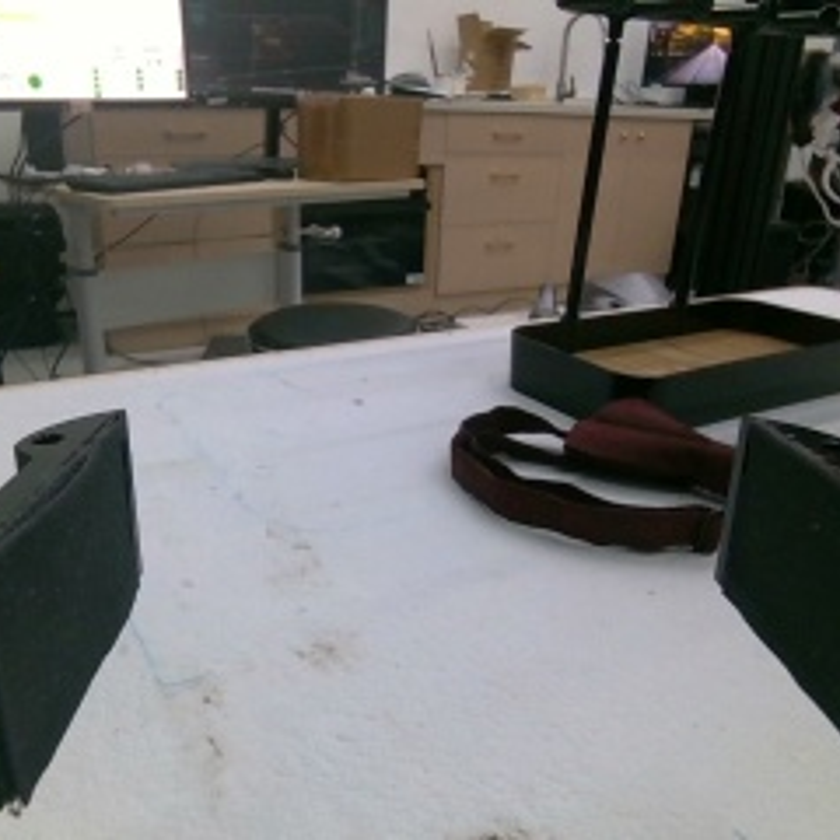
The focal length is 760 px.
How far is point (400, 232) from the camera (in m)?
2.965
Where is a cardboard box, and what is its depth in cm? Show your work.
Pixel: (362, 131)
Opposite edges: (302, 138), (418, 138)
Size in pixels = 418 - 302 = 116 px
Actual size ≈ 25.5 cm
Distance = focal length · actual size / size in pixels = 760 · 25.5 / 116 = 167.1 cm
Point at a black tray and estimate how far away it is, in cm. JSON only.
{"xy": [820, 362], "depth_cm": 39.3}
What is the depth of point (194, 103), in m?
1.774
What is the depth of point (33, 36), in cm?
147.2
